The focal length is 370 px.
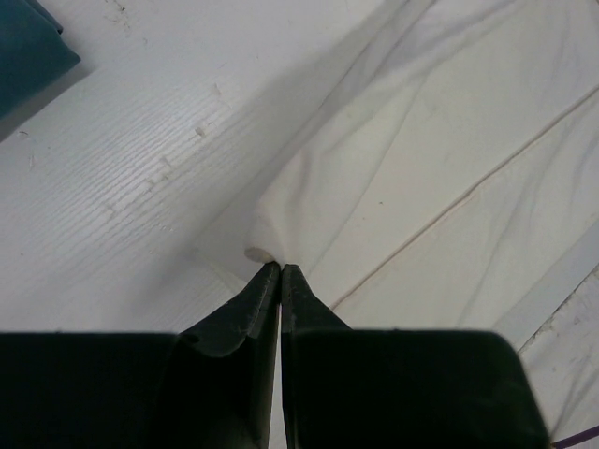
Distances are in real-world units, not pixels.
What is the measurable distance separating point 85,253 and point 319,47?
21.0 centimetres

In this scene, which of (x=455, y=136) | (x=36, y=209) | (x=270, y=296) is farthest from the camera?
(x=455, y=136)

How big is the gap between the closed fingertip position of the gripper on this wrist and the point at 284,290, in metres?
0.037

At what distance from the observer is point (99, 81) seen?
8.79 inches

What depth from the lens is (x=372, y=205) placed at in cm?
28.1

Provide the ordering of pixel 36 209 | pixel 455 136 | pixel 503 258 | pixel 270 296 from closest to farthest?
pixel 270 296 → pixel 36 209 → pixel 455 136 → pixel 503 258

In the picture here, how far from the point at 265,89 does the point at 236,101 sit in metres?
0.022

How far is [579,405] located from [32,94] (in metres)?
0.527

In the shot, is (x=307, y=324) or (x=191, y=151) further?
(x=191, y=151)

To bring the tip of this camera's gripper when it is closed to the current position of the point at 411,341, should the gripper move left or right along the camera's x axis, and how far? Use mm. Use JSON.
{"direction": "right", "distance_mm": 16}

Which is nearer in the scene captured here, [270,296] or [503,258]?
[270,296]

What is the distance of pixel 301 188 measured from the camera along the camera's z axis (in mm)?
265

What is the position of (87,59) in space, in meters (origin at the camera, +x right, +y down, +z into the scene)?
(-0.127, -0.104, 0.220)

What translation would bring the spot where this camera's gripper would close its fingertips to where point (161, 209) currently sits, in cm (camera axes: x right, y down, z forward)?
(-8.3, -3.1, 9.2)

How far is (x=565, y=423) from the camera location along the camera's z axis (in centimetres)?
36.7

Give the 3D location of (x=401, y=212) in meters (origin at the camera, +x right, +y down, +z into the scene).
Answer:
(0.083, -0.014, 0.289)

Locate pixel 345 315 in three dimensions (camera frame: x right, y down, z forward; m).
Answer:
(0.040, 0.067, 0.287)

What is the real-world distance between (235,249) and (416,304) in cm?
15.7

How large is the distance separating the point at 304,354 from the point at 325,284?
0.249 metres

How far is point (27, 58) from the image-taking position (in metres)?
0.179

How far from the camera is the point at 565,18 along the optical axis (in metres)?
0.308

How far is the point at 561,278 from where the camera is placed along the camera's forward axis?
342 mm

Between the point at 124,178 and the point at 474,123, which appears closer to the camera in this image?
the point at 124,178

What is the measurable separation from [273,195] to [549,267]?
0.270m

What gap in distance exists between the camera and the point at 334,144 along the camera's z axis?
0.268 m

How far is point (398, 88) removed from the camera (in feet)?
0.904

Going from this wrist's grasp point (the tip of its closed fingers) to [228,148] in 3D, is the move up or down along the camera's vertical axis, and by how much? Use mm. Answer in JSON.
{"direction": "up", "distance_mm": 73}
